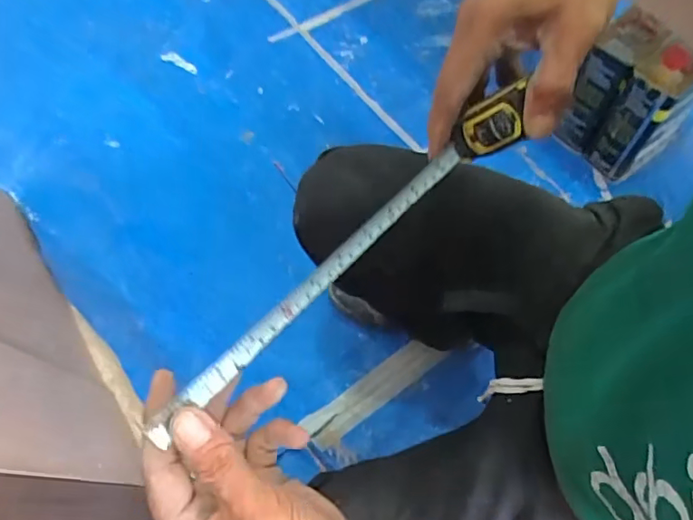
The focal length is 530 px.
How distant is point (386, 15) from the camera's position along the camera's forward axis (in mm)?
1340

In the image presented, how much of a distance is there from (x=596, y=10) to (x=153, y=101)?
1.074 metres

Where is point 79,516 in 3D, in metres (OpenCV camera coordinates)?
(-0.293, 0.282, 0.583)

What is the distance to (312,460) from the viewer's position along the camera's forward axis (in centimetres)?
84.2

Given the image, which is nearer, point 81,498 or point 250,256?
point 81,498

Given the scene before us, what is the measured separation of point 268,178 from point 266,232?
0.127 metres

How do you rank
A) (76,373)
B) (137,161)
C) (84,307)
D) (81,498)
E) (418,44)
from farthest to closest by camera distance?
(418,44)
(137,161)
(84,307)
(76,373)
(81,498)

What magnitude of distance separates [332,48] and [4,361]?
38.24 inches

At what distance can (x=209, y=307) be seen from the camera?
3.155 ft

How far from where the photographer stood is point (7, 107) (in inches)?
48.20

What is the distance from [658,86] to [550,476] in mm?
694

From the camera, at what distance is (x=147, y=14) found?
1303 millimetres

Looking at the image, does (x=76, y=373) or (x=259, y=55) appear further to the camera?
(x=259, y=55)

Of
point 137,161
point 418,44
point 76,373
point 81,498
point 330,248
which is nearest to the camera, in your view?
point 330,248

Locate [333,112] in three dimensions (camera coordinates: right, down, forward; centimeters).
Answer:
(-2.8, -32.4, 117.5)

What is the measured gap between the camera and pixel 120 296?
3.061ft

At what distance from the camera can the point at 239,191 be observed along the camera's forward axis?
1096 mm

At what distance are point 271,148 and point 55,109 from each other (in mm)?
517

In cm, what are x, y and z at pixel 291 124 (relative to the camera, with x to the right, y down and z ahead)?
(-12.3, -30.0, 118.2)

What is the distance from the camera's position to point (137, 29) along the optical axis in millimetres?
1284

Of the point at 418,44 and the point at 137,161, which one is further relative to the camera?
the point at 418,44

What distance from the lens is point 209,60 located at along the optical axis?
129.3cm

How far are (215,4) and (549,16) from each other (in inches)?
48.57
